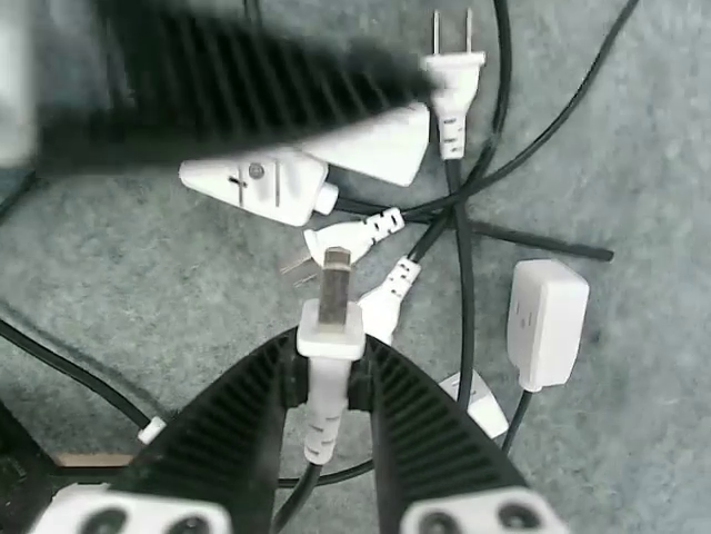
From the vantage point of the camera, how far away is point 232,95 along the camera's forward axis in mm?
77

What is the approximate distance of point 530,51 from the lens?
7.73 inches

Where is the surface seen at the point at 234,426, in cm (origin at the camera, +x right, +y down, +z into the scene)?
(-2.5, 3.0, 9.6)

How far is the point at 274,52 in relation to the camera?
80 millimetres

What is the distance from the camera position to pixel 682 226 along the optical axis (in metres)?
0.22

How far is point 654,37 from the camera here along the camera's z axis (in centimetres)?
19.8

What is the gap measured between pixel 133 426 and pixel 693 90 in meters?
0.28

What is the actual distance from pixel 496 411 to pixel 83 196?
191 millimetres

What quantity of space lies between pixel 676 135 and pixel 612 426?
0.463 feet

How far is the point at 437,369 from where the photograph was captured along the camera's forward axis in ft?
0.77

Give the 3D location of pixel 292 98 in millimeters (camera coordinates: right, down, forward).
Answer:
(-12, -28, 83)

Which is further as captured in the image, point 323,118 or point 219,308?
point 219,308

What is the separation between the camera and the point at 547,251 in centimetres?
22.2

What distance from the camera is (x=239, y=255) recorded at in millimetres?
213

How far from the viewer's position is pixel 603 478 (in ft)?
0.85

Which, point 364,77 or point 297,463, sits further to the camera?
point 297,463

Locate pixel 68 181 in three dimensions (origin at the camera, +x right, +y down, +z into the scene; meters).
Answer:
(-0.117, -0.034, 0.199)

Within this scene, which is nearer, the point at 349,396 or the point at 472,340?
the point at 349,396

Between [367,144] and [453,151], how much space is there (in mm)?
41

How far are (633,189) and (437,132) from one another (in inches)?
3.54

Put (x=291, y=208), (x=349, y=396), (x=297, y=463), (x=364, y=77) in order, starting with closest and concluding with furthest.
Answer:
(x=364, y=77)
(x=349, y=396)
(x=291, y=208)
(x=297, y=463)

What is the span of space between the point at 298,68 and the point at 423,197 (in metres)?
0.13

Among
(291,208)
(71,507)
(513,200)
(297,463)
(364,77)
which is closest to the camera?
(71,507)
